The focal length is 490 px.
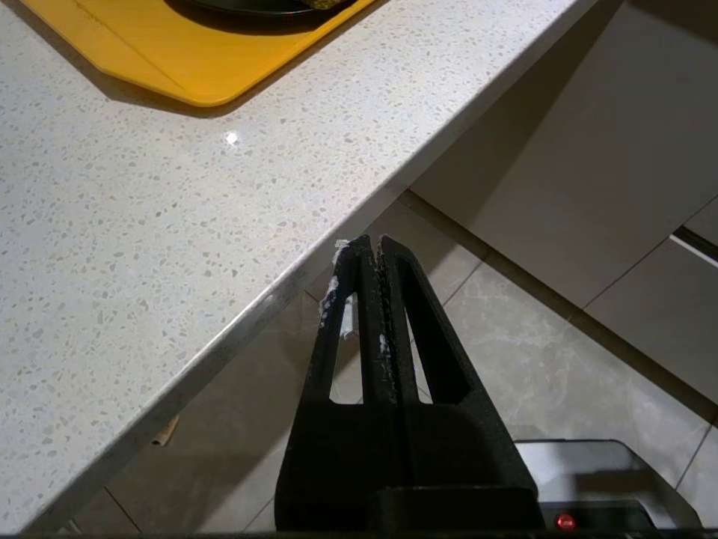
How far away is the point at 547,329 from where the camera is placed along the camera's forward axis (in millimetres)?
1168

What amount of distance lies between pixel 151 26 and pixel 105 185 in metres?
0.144

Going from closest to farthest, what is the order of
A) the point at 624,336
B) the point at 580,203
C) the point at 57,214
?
the point at 57,214 < the point at 580,203 < the point at 624,336

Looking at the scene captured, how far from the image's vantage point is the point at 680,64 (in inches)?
24.23

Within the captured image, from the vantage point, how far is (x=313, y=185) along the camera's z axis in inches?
11.93

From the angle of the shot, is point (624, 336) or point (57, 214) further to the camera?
point (624, 336)

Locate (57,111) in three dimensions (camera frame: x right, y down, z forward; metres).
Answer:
(-0.207, -0.108, 0.322)

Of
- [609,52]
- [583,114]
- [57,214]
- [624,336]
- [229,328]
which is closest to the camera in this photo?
[229,328]

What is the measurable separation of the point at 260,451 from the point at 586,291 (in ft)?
2.473

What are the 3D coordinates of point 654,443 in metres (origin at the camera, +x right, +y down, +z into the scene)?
(0.618, 0.365, 1.055)

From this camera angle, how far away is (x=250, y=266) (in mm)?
276

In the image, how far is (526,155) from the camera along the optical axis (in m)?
0.884

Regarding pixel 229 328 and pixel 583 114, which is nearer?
pixel 229 328

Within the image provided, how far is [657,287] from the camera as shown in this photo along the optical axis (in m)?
0.895

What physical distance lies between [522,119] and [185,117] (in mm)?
656

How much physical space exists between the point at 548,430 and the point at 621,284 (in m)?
0.346

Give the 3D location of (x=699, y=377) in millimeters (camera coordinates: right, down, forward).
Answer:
(658, 210, 983)

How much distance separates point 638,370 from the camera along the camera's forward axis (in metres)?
1.127

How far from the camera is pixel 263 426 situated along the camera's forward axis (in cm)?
103.5

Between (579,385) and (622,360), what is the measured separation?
121 millimetres

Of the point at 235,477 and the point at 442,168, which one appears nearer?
the point at 235,477

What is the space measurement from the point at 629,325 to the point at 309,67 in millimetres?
920

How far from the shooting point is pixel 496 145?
0.917 meters
